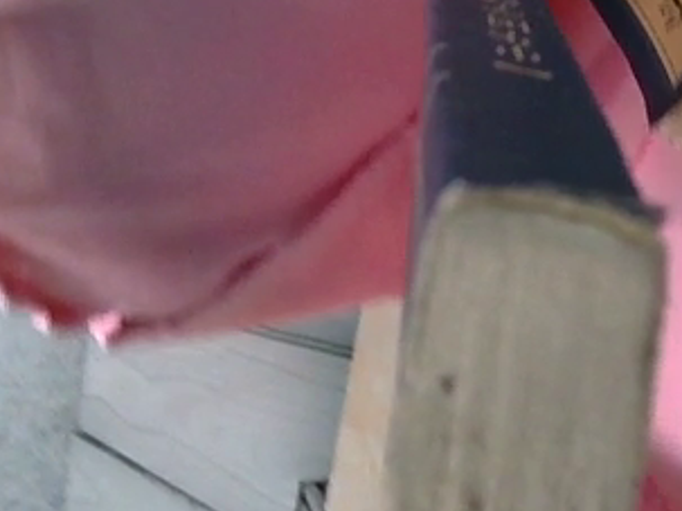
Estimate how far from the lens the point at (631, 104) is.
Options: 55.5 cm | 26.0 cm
26.0 cm
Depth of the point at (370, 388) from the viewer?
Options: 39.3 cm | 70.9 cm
70.9 cm
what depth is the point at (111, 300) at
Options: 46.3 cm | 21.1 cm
21.1 cm
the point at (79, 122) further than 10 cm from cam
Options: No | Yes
Yes
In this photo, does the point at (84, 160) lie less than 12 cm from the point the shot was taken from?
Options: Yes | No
No
